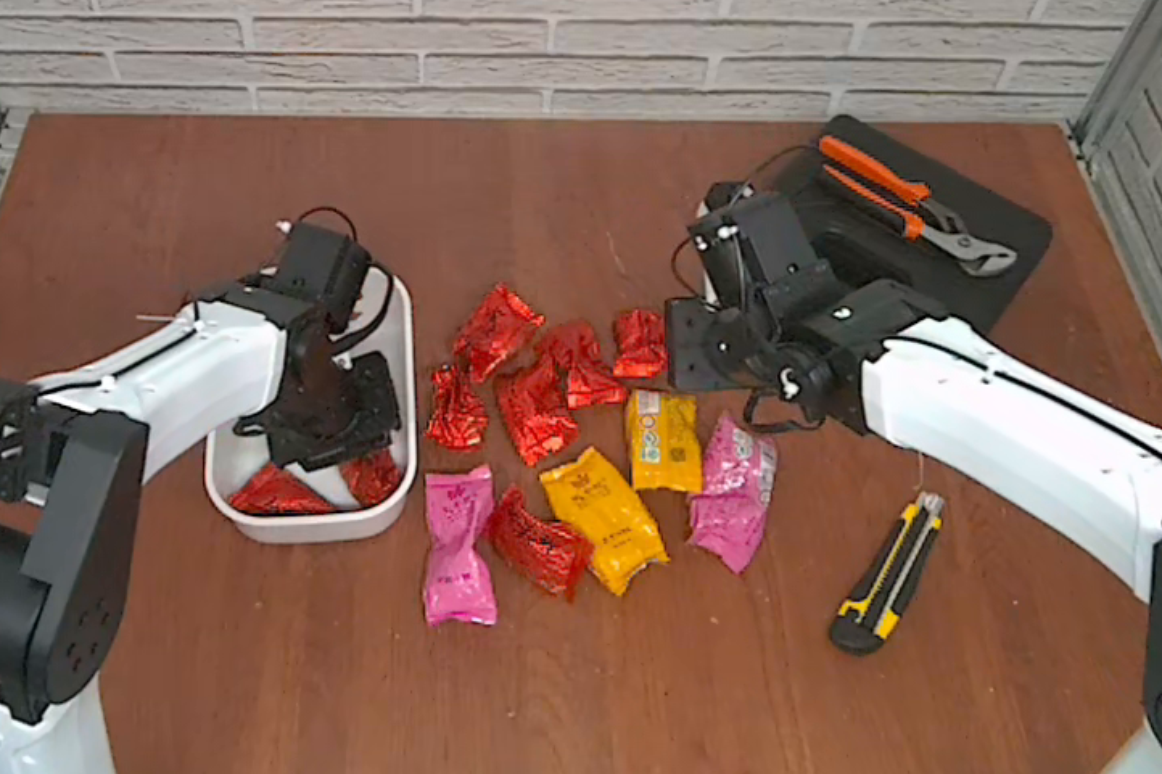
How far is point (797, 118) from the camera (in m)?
1.257
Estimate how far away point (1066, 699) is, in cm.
86.6
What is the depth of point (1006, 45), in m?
1.194
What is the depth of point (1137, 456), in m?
0.516
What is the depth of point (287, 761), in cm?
83.4
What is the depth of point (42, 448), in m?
0.541
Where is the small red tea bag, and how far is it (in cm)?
(556, 559), 89.2 cm
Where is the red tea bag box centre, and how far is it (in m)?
(533, 401), 0.987 m
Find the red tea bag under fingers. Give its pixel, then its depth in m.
(573, 349), 1.021 m
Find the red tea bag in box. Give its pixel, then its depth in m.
(498, 327), 1.036 m
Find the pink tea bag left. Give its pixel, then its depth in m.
(459, 570), 0.874 m
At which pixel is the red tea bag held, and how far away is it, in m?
(454, 420), 0.981 m
